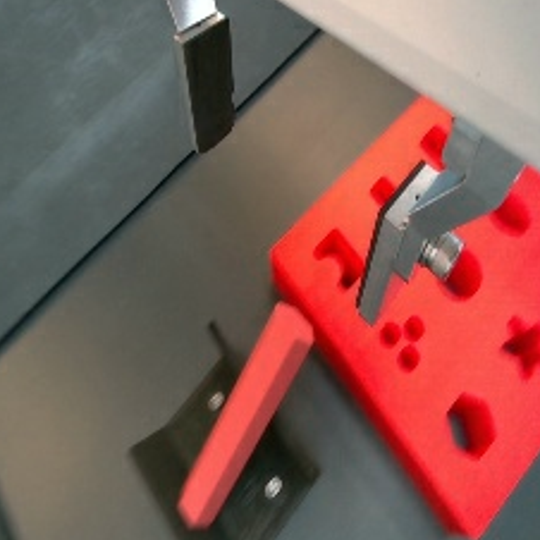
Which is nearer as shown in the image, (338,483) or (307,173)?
(338,483)

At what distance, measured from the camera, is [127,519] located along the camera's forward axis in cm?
32.2

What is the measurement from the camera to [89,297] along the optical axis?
0.392 metres

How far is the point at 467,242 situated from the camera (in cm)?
32.9

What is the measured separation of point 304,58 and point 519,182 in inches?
10.59

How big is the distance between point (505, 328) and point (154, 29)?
405 mm

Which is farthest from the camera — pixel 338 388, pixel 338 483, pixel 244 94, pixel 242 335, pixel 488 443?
pixel 244 94

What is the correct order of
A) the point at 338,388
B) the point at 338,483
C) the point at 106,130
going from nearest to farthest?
1. the point at 338,483
2. the point at 338,388
3. the point at 106,130

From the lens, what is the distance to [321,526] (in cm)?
31.0

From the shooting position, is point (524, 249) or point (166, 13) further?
point (166, 13)

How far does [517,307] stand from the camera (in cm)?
30.7

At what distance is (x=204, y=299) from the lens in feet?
1.254

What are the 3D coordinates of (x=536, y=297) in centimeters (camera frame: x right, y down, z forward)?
(22.2, 1.7, 30.8)

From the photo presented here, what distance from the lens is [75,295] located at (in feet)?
1.292

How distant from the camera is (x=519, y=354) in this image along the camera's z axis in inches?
12.16

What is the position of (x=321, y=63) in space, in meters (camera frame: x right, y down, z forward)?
(0.065, -0.196, 0.472)

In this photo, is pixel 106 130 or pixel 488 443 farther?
pixel 106 130

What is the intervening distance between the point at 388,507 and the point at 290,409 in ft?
0.336

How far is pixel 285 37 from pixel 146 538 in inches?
17.24

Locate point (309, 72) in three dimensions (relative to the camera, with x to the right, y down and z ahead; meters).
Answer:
(0.049, -0.185, 0.467)

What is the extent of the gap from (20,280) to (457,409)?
42.9cm

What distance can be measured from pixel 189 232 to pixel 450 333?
0.874 ft

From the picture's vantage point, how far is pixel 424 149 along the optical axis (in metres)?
0.371
